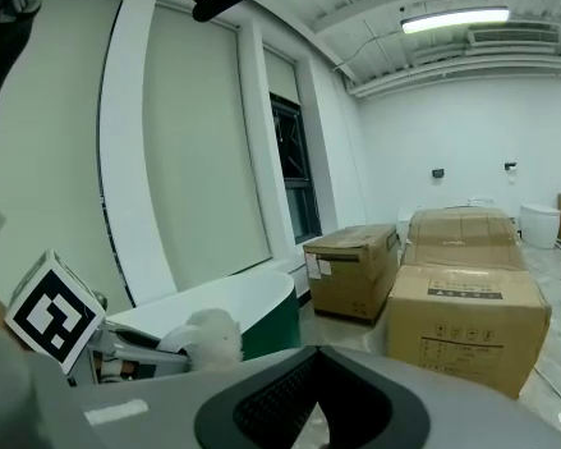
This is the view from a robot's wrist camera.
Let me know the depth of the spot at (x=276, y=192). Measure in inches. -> 53.8 inches
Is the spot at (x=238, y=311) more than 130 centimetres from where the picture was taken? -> no
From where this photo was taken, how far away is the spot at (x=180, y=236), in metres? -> 1.074 metres
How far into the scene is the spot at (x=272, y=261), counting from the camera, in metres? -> 1.438 metres
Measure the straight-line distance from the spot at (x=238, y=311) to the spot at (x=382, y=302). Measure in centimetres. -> 89.6 centimetres
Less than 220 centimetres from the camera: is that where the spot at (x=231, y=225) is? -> yes
